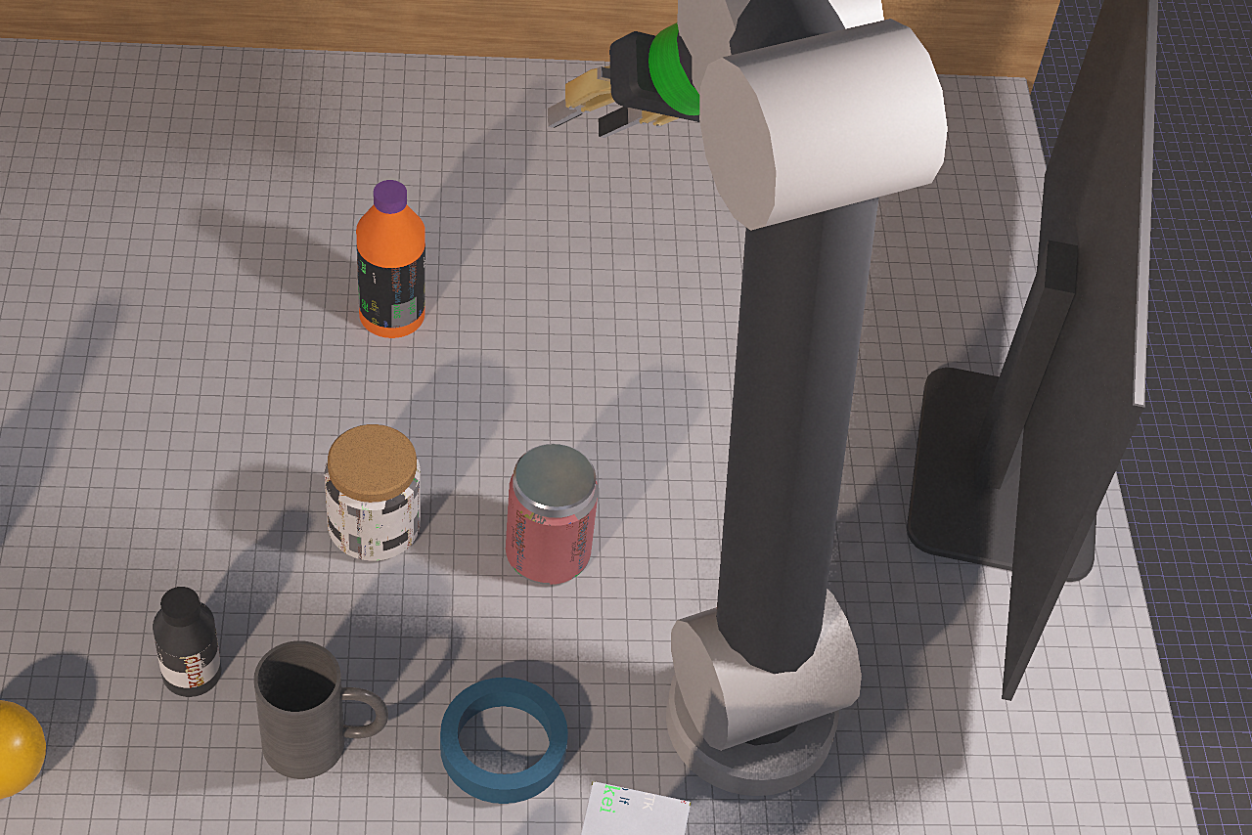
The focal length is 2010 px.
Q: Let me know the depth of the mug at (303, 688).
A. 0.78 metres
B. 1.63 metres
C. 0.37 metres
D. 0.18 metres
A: B
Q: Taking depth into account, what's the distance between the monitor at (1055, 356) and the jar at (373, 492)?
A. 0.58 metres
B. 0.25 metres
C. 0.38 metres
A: A
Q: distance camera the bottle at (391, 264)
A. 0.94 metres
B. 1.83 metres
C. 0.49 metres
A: B
